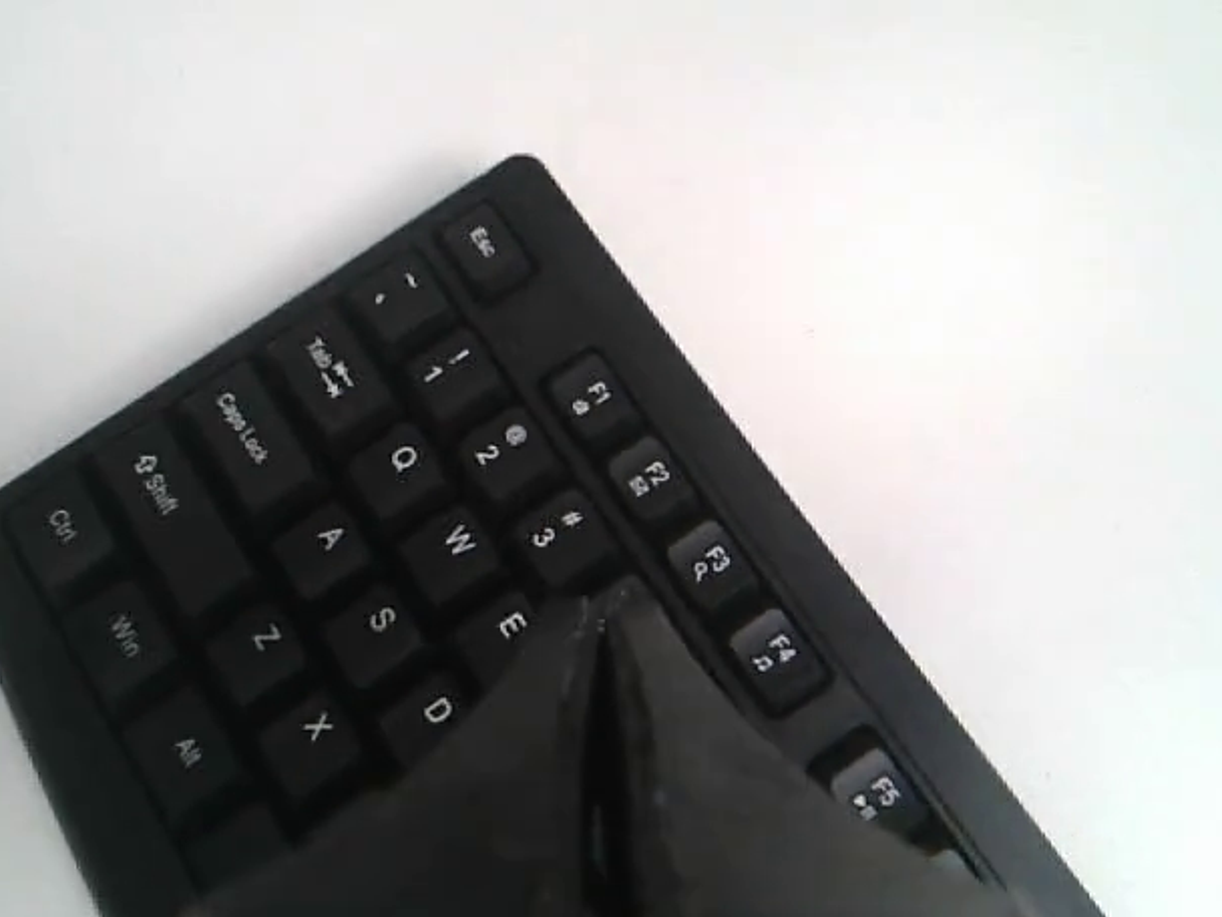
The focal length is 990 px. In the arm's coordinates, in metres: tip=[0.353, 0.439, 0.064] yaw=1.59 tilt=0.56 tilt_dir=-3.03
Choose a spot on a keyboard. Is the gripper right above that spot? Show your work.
Keyboard: at (242, 602)
Where the gripper would land: (607, 692)
Gap right in the image ≈ -0.067 m
Gap up in the image ≈ 0.016 m
Image right, in the arm's axes = (cos(yaw), sin(yaw)) = (cos(1.59), sin(1.59)) = (-0.019, 1.000)
Image up, in the arm's axes = (-sin(yaw), cos(yaw)) = (-1.000, -0.019)
Move = gap right * image right + gap up * image up = -0.067 * (-0.019, 1.000) + 0.016 * (-1.000, -0.019) = (-0.015, -0.067) m
New position = tip + move = (0.353, 0.439) + (-0.015, -0.067) = (0.338, 0.372) m
Length of the move = sqrt((-0.015)^2 + (-0.067)^2) = 0.069 m
Lined up (within 0.02 m)? 0.069 >= 0.02, so no
